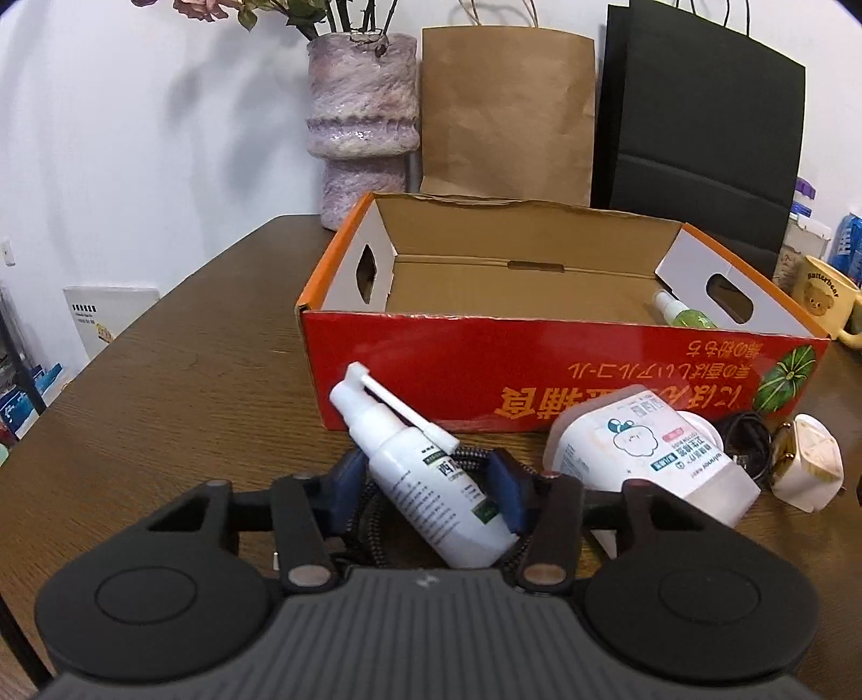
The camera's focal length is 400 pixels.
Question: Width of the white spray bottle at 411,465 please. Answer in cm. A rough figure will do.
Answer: approx. 3 centimetres

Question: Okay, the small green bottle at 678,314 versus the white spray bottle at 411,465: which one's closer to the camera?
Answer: the white spray bottle

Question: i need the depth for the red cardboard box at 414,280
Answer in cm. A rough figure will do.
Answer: approx. 34 centimetres

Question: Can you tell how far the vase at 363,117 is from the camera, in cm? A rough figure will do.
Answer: approx. 36 centimetres

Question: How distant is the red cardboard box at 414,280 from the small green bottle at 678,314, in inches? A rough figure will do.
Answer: approx. 9 inches

